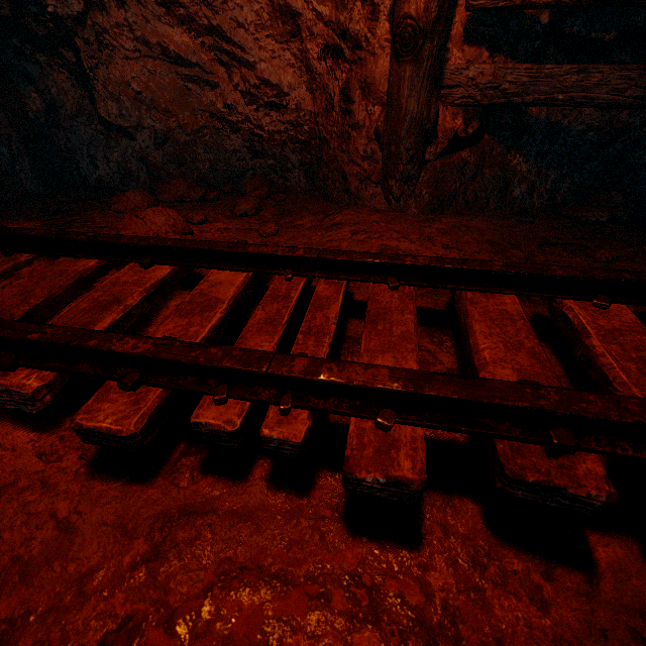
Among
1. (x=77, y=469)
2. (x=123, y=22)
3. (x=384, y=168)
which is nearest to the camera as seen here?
(x=77, y=469)

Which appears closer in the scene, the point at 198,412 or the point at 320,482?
the point at 198,412

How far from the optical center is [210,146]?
338 centimetres

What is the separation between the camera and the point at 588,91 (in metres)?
2.27

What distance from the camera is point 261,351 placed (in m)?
0.97

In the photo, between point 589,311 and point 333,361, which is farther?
point 589,311

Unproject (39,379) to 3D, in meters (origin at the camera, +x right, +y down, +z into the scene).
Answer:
(-0.90, 0.18, 1.02)

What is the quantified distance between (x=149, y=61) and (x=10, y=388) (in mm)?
3369

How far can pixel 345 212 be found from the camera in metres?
2.65

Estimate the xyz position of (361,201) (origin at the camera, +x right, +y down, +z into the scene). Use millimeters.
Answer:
(335, -1049, 2785)

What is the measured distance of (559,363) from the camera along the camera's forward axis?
1.36 m

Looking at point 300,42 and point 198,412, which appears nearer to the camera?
point 198,412

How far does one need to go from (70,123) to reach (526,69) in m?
4.20

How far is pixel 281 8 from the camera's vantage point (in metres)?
2.63

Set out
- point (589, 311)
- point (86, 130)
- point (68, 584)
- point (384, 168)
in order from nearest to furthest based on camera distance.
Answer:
1. point (68, 584)
2. point (589, 311)
3. point (384, 168)
4. point (86, 130)

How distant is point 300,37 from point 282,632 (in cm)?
367

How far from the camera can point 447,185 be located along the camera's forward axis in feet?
8.85

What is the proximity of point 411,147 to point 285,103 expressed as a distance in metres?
1.41

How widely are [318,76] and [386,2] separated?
0.74m

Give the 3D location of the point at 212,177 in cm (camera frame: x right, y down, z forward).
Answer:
(-121, -159, 353)

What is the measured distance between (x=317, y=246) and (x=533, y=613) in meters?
2.00

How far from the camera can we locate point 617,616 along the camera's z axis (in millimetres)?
791

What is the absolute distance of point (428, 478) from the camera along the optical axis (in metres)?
1.01
